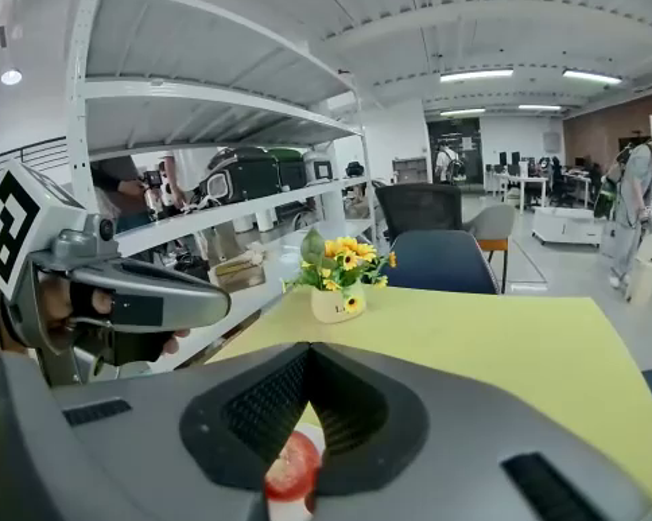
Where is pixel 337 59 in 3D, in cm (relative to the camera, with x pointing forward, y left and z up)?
(225.8, -23.9, 298.2)

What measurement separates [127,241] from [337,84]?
1.855 metres

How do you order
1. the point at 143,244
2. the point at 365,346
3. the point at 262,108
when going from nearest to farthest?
the point at 365,346 → the point at 143,244 → the point at 262,108

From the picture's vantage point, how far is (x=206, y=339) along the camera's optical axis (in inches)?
23.61

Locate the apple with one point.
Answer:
(292, 463)

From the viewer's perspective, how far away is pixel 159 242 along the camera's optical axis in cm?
45.7

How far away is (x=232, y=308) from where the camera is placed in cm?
73.1

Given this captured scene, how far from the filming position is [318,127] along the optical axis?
1.250 metres

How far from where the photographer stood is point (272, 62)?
35.76 inches

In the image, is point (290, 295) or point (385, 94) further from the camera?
point (385, 94)

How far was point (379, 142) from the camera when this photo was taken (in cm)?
491.4

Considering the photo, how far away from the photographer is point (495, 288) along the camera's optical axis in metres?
0.590

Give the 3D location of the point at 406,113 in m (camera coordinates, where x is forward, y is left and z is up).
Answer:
(4.401, -2.151, 3.746)

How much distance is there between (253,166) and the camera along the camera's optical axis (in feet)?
2.601

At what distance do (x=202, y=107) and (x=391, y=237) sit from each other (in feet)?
4.171

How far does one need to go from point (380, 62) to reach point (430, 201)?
11.089ft

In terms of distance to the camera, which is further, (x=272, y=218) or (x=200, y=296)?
(x=272, y=218)

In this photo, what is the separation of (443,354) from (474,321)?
0.397 feet
